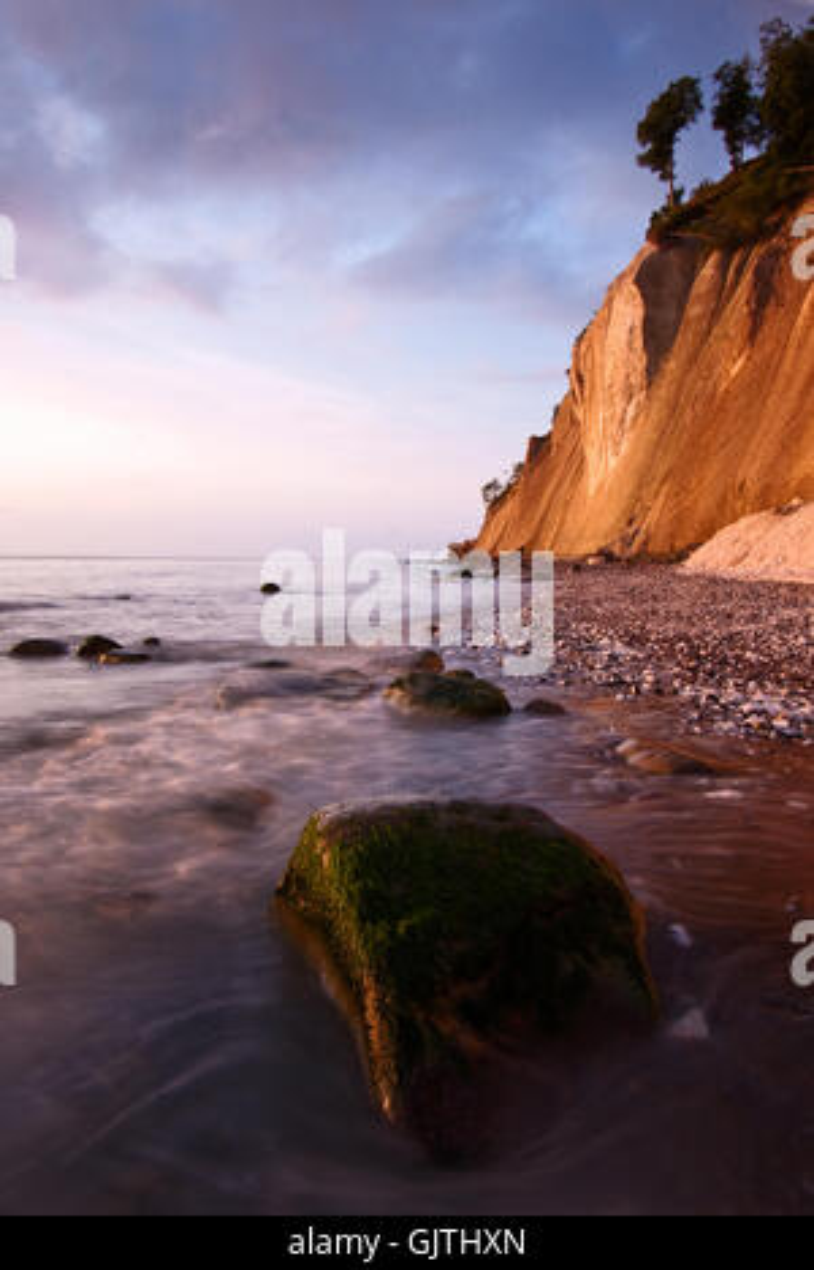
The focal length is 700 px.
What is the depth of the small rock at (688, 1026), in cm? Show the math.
Edges: (670, 1028), (709, 1028)
Actual size ≈ 13.4 cm
Size in pixels = 709 - 670 = 39 px
Depth = focal length × actual size / size in pixels = 700 × 13.4 / 39 = 240.5 cm
